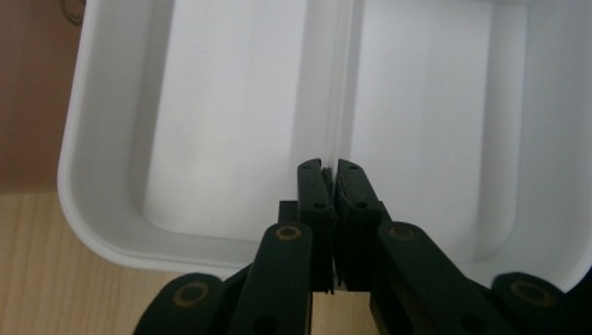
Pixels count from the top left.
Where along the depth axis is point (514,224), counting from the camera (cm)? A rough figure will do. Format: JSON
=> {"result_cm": 18}
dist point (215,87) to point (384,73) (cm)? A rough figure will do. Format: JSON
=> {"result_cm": 10}
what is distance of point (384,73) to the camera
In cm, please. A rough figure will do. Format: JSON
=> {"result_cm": 18}
